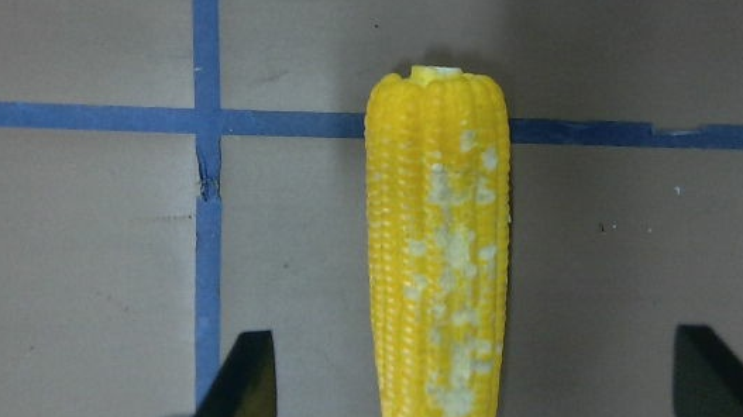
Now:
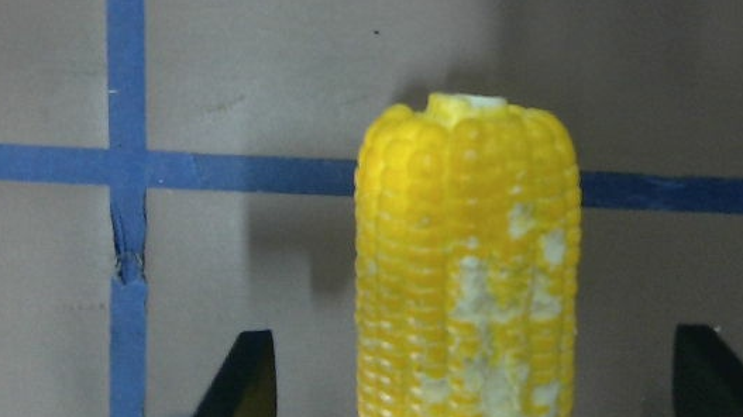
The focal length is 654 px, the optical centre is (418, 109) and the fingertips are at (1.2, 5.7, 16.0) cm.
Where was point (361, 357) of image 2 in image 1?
[371, 236]
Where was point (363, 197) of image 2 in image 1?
[370, 132]
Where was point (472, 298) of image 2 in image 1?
[439, 190]
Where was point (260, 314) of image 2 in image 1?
[300, 220]
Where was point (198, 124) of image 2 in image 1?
[256, 90]
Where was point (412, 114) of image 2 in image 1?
[401, 79]
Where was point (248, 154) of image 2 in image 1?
[291, 110]
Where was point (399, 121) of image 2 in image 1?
[392, 83]
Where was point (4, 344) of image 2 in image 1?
[121, 245]
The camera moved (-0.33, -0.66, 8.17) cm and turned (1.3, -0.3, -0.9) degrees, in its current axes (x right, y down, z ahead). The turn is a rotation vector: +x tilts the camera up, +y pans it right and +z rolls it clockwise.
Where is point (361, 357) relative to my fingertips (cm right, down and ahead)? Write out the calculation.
Match in image 1: (371, 236)
Lens distortion: small
Without the rotation = (371, 236) rotated by (-1.3, 0.3, 0.9) degrees = (372, 251)
Parallax in y = 251 - 357 = -106 px
Pixels from centre = 251 - 109 = 142 px
Depth = (focal length * move down - pixels from centre * move ahead) / parallax = (654 * (-0.66) - 142 * 8.17) / (-106) = (-431.64 - 1160.14) / (-106) = -1591.78 / (-106) = 15.0 cm
Right of the camera = (x - centre x) * depth / focal length = (361 - 418) * 15.0 / 654 = -1.3 cm
Down from the camera = (y - centre y) * depth / focal length = (357 - 109) * 15.0 / 654 = 5.7 cm
From the fingertips = (right, down, depth) - fingertips = (-1.3, 5.7, 15.0) - (1.2, 5.7, 16.0) = (-2.5, 0.0, -1.0) cm
Would closing now pinch that exact spot? maybe
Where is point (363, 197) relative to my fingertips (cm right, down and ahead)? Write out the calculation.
Match in image 1: (370, 132)
Lens distortion: small
Without the rotation = (370, 132) rotated by (-1.3, 0.3, 0.9) degrees = (373, 146)
Parallax in y = 146 - 197 = -51 px
Pixels from centre = 146 - 109 = 37 px
Depth = (focal length * move down - pixels from centre * move ahead) / parallax = (654 * (-0.66) - 37 * 8.17) / (-51) = (-431.64 - 302.29) / (-51) = -733.93 / (-51) = 14.4 cm
Right of the camera = (x - centre x) * depth / focal length = (363 - 418) * 14.4 / 654 = -1.2 cm
Down from the camera = (y - centre y) * depth / focal length = (197 - 109) * 14.4 / 654 = 1.9 cm
From the fingertips = (right, down, depth) - fingertips = (-1.2, 1.9, 14.4) - (1.2, 5.7, 16.0) = (-2.4, -3.8, -1.6) cm
Would closing now pinch that exact spot? no
